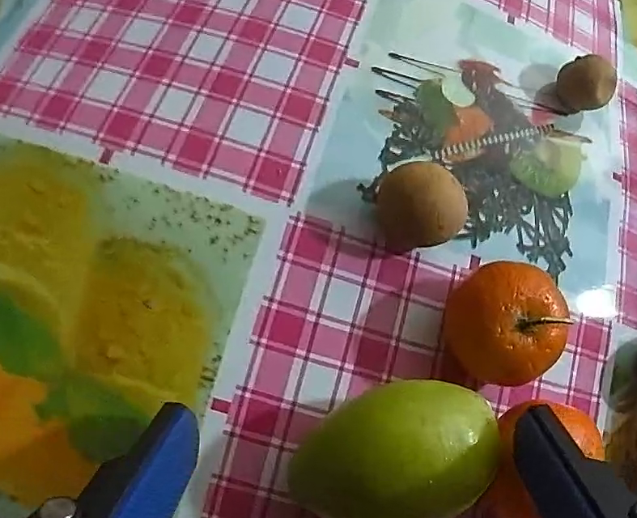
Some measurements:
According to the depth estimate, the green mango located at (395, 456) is 0.104 metres from the camera.
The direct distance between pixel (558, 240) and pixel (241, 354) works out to 0.117 metres.
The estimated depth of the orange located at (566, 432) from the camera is 0.090 metres.
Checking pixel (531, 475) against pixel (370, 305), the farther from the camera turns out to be pixel (370, 305).
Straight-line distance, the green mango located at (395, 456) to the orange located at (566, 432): 0.038 metres.
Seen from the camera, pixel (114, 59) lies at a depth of 0.155 metres.
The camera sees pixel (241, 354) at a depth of 0.137 metres.
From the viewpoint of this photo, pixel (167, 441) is 0.094 metres away.
